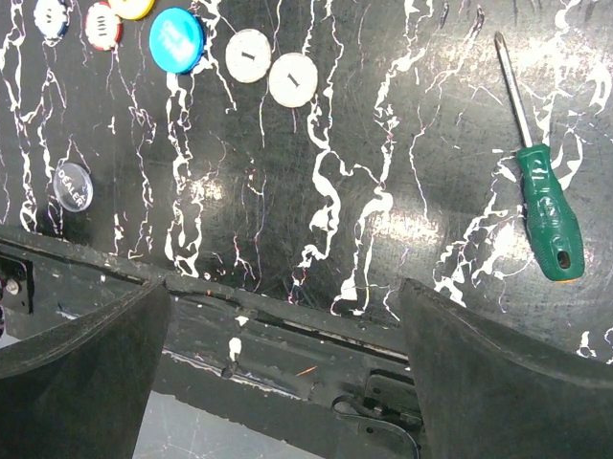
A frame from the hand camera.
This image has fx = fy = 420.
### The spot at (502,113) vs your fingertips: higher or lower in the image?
Higher.

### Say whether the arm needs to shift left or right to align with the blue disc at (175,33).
Left.

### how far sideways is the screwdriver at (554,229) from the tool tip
Right by 16.5 cm.

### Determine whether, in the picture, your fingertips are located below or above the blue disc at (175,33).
Below.

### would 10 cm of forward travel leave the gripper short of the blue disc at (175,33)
Yes.

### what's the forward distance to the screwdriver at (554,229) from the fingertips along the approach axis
Roughly 7.9 cm.

